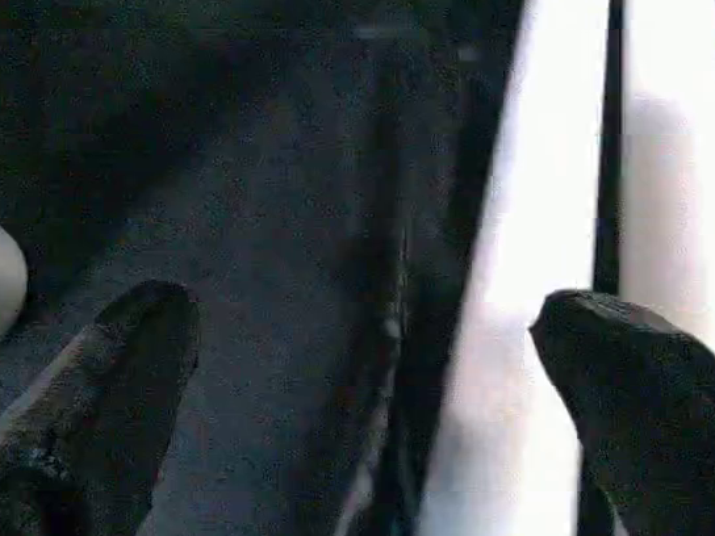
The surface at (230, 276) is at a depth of 0.19 meters.
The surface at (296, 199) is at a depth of 0.20 meters.
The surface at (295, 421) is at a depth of 0.18 meters.
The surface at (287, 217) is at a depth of 0.20 meters.
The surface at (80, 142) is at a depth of 0.20 meters.
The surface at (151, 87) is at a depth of 0.21 meters.
